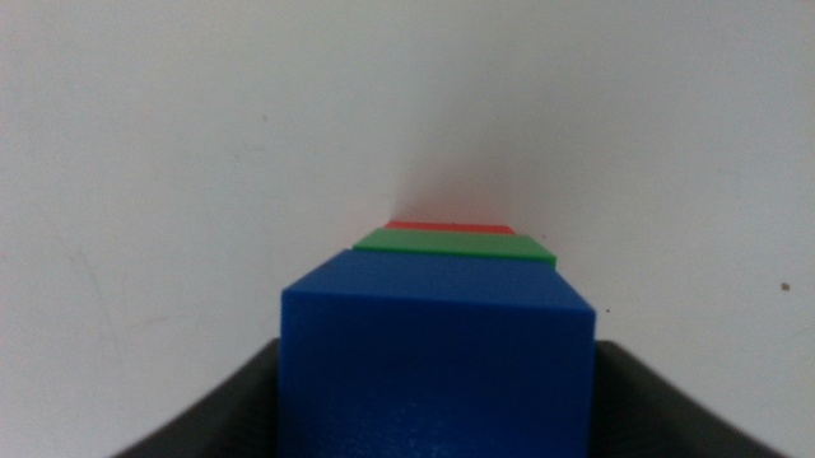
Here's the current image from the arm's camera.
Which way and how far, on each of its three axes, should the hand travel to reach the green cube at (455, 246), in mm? right: 7 mm, then up: 8 mm, then forward: 55 mm
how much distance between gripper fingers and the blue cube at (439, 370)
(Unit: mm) 26 mm
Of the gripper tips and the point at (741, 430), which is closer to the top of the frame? the gripper tips
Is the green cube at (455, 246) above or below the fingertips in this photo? above
